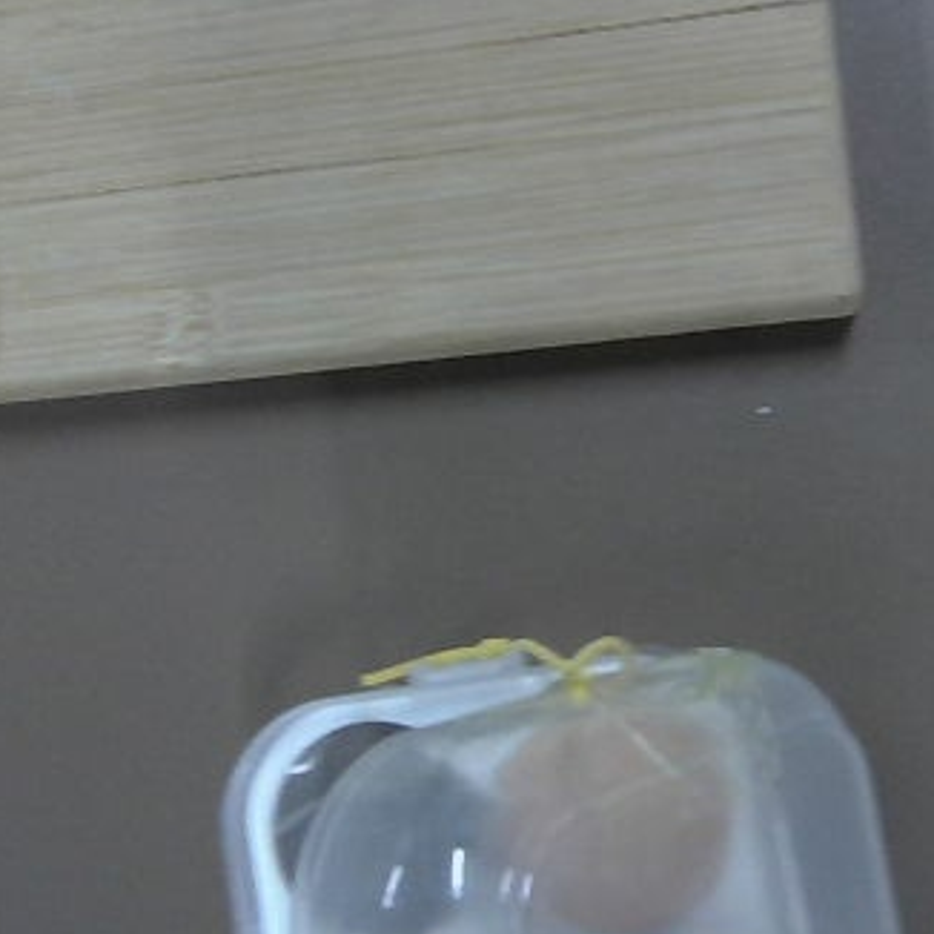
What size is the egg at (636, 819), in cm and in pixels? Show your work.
Real size: about 4.2 cm
Edge pixels: (499, 819), (729, 819)
Size in pixels = 729 - 499 = 230 px
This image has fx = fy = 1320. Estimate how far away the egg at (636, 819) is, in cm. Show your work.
Depth = focal length * real size / size in pixels = 1320 * 4.2 / 230 = 24.1 cm
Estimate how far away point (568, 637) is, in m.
0.282
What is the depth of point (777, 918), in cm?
23.8
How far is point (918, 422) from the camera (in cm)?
27.6
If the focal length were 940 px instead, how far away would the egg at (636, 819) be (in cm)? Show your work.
Depth = focal length * real size / size in pixels = 940 * 4.2 / 230 = 17.2 cm
